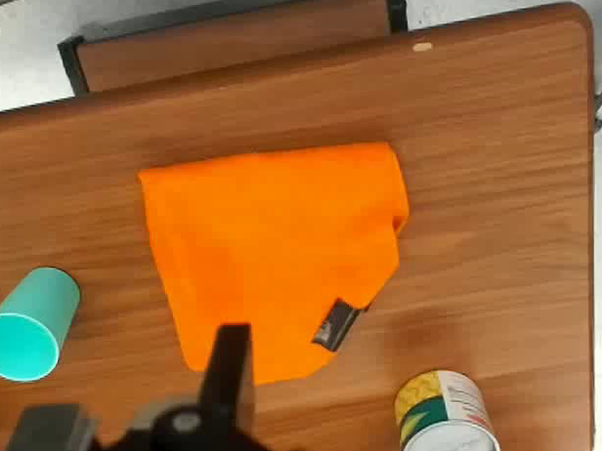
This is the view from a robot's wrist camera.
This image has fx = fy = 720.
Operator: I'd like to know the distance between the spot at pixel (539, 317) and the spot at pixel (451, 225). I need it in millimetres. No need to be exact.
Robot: Approximately 98 millimeters.
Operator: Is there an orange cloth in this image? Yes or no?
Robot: Yes.
